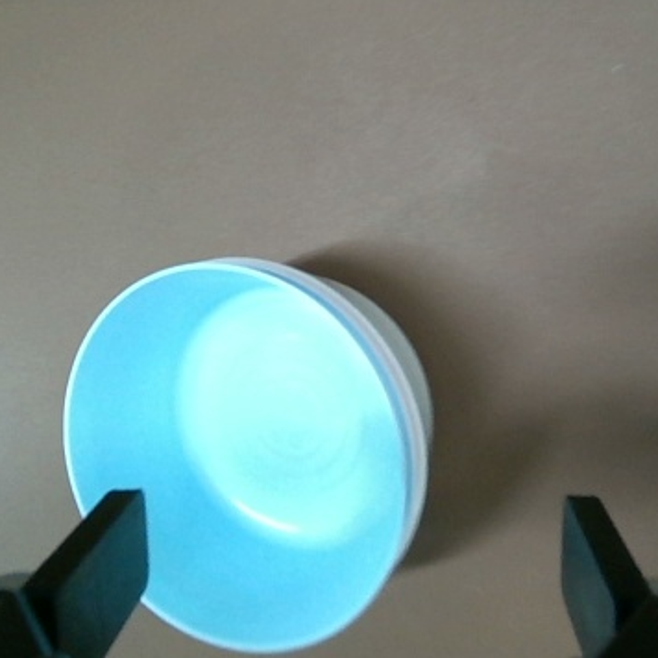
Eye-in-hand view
Q1. How far the fingers are from the blue bowl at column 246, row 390? Round it.
A1. approximately 11 cm

